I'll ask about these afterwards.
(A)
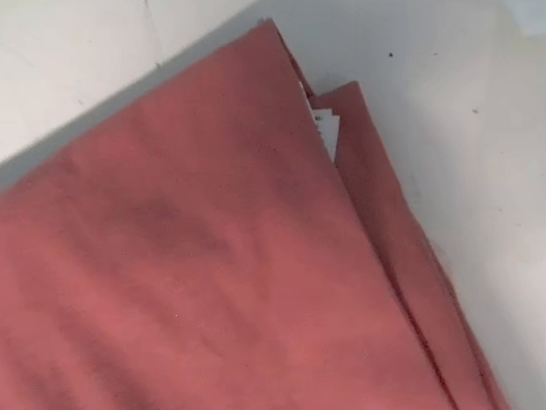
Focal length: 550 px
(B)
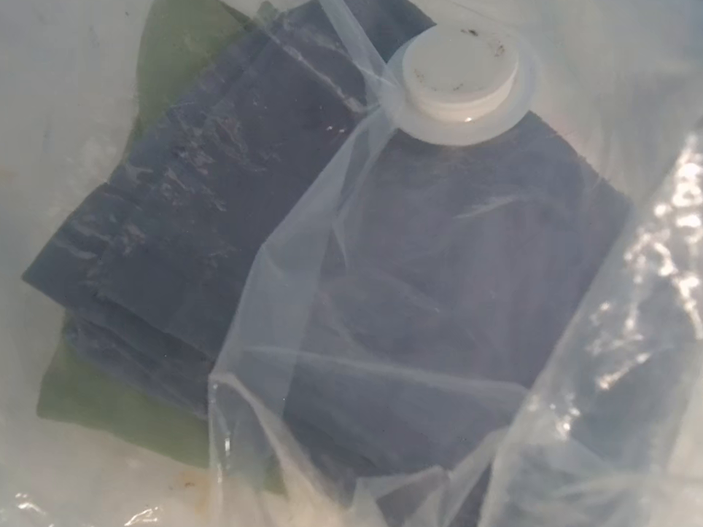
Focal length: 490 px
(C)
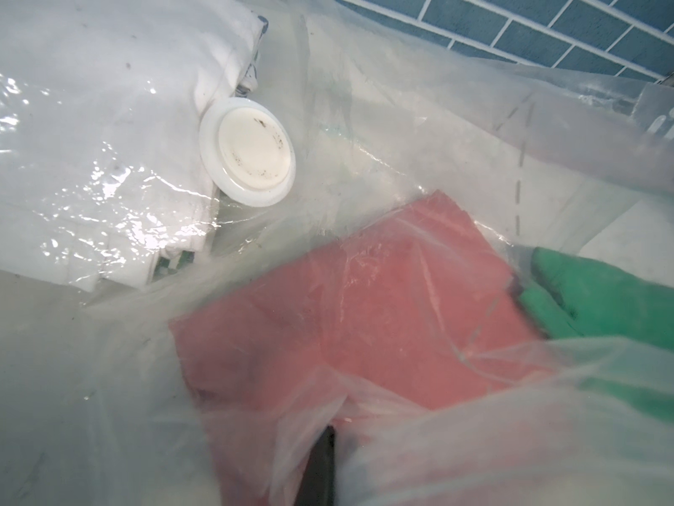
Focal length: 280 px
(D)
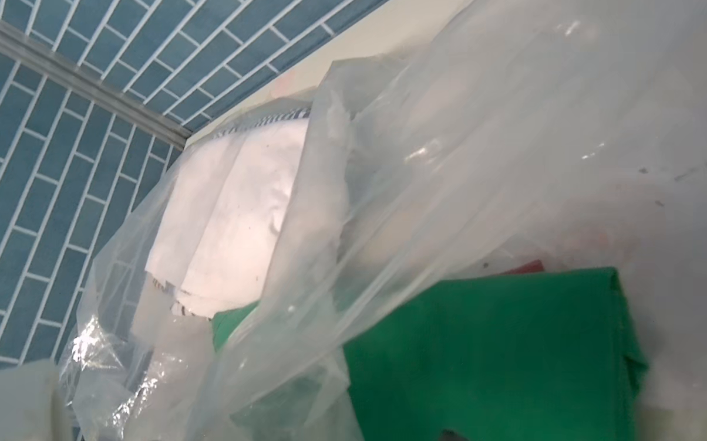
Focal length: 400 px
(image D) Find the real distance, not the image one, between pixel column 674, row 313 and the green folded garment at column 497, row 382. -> approx. 3.4 in
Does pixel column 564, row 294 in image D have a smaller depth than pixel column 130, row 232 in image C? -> no
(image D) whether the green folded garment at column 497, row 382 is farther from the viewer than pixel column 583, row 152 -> no
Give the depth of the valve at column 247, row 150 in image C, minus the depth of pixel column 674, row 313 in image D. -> -2.6 in
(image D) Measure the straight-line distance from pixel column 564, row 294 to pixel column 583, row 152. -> approx. 3.8 in
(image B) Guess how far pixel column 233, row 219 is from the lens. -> approx. 6.9 in
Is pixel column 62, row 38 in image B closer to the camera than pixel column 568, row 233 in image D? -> yes
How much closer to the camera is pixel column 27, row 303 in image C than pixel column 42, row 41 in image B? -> 3.0 in
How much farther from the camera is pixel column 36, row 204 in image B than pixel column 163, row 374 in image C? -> 2.2 in
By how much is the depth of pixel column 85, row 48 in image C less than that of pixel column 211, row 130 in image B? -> 3.1 in
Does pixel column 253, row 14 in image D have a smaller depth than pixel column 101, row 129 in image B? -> no
